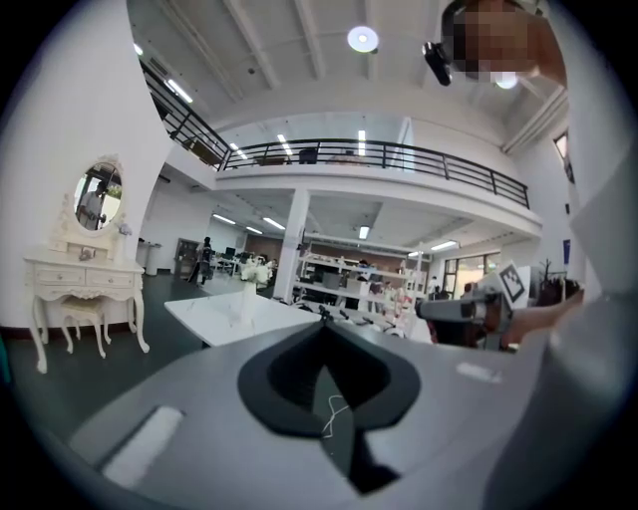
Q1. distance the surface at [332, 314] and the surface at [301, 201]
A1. approx. 1.93 m

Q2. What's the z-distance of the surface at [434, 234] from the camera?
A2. approx. 3.96 m

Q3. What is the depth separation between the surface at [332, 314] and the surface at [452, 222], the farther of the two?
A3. approx. 0.79 m

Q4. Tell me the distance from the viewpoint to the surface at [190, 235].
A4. approx. 3.72 m

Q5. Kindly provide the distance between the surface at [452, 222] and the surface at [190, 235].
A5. approx. 7.23 m

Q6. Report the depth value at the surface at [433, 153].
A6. approx. 2.34 m

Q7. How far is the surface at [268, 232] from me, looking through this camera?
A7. approx. 6.60 m

